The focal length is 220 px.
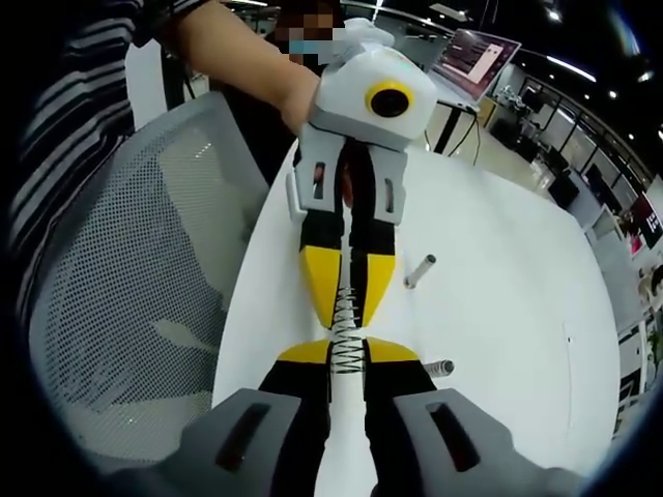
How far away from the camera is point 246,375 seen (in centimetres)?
16.6

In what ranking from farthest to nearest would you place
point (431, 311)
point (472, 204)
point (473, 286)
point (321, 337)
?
point (472, 204), point (473, 286), point (431, 311), point (321, 337)

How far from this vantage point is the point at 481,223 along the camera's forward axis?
13.95 inches

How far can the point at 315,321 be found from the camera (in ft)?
0.695

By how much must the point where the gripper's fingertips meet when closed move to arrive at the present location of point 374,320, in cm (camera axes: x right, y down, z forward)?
(3.3, 1.9, 9.6)

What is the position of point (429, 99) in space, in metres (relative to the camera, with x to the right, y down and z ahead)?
(0.052, -0.084, 0.100)

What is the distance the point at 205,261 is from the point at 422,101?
0.243 m

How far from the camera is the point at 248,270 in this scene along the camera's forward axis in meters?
0.232

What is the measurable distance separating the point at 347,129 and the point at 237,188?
187 millimetres

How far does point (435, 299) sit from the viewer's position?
9.71 inches

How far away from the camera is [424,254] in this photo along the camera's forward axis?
286 millimetres

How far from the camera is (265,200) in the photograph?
315 millimetres

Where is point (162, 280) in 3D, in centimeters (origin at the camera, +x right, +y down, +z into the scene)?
(-16.6, 3.3, 15.3)

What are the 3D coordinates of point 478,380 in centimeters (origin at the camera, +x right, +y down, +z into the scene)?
(16.5, 16.3, 18.6)

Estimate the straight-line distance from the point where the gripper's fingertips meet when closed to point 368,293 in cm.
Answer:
3.5

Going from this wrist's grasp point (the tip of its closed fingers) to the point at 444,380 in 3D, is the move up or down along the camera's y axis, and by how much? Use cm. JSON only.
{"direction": "down", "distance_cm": 8.7}

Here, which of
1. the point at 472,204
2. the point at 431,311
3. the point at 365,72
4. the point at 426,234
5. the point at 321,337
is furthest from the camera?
the point at 472,204

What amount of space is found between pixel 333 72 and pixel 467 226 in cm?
34.0

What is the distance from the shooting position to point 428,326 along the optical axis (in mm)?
224

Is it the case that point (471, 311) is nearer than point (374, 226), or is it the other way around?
point (374, 226)

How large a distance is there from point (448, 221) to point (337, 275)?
0.288 meters

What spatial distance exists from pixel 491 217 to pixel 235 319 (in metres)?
0.472

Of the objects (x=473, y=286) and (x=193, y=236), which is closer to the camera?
(x=193, y=236)

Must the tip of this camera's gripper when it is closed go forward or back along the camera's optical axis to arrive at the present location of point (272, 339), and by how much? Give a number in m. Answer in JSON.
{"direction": "forward", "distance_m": 0.068}

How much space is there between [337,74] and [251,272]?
210 mm

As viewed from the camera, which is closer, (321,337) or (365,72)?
(365,72)

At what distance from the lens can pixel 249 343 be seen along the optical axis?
0.611 ft
